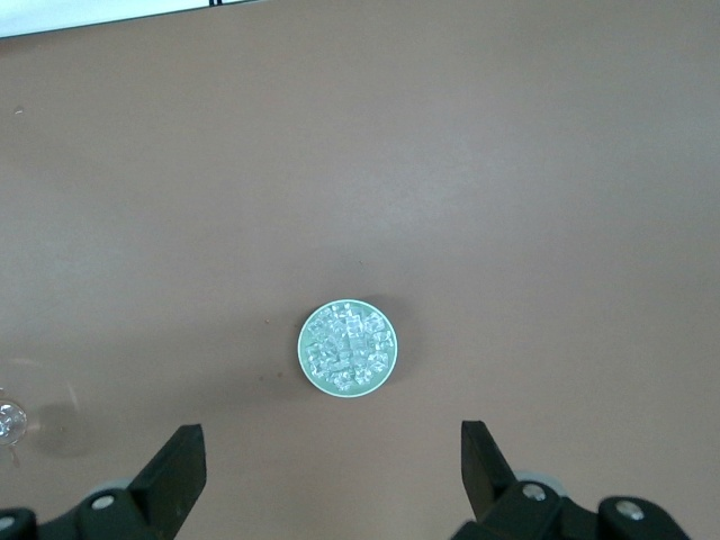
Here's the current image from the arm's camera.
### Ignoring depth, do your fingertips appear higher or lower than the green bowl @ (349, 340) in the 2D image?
The fingertips are lower in the 2D image.

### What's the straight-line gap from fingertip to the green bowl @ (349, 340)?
The gap between the jaw tips and the green bowl @ (349, 340) is about 441 millimetres.

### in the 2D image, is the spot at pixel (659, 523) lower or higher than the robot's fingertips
In the 2D image, the spot at pixel (659, 523) appears lower than the robot's fingertips.

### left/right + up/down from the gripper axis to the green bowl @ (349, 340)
The sideways and vertical offset from the gripper's axis to the green bowl @ (349, 340) is 3 millimetres left and 85 millimetres down.

